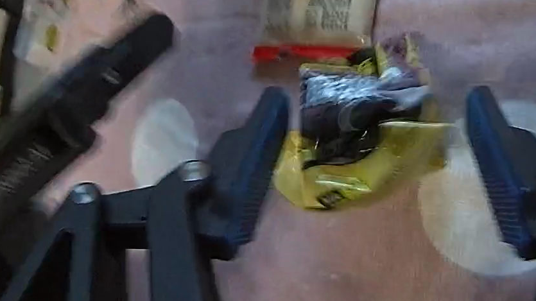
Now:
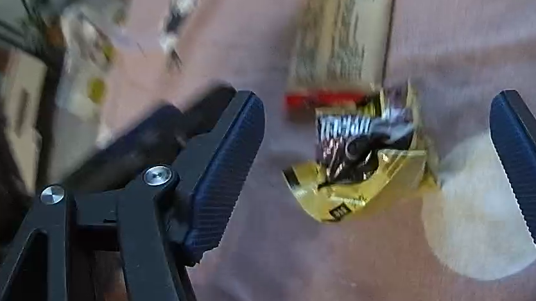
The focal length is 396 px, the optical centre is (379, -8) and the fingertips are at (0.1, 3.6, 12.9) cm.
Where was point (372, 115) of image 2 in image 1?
[370, 77]
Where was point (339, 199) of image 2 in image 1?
[330, 183]
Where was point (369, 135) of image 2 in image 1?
[370, 102]
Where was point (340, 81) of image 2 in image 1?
[321, 31]
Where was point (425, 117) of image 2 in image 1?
[433, 80]
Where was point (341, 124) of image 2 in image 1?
[334, 87]
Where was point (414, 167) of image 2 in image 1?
[427, 144]
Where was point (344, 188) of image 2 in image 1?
[337, 168]
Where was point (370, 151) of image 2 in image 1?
[372, 122]
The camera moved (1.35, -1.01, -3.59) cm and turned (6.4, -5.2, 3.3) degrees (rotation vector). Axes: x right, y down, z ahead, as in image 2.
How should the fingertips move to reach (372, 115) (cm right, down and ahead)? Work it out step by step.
In image 1: (370, 77)
Lens distortion: small
Corrected for the turn = (370, 77) rotated by (-6.4, 5.2, -3.3) degrees = (413, 124)
Shift in x = 413 − 372 = 41 px
Pixels from centre = 413 − 379 = 34 px
Depth = (focal length × move right − pixels from centre × move ahead) / shift = (396 × 1.35 − 34 × (-3.59)) / 41 = (534.6 − (-122.06)) / 41 = 656.66 / 41 = 16.0 cm
Right of the camera ≈ -0.3 cm
Down from the camera ≈ 5.2 cm
From the fingertips = (right, down, depth) − fingertips = (-0.3, 5.2, 16.0) − (0.1, 3.6, 12.9) = (-0.4, 1.6, 3.1) cm
If I closed now, would that point be between the fingertips? no
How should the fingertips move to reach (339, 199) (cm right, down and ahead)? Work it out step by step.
In image 1: (330, 183)
Lens distortion: too large to triangulate
Depth ≈ 14.3 cm
Right of the camera ≈ -1.6 cm
Down from the camera ≈ 8.3 cm
From the fingertips = (right, down, depth) − fingertips = (-1.6, 8.3, 14.3) − (0.1, 3.6, 12.9) = (-1.7, 4.7, 1.4) cm
If I closed now, would that point be between the fingertips? no
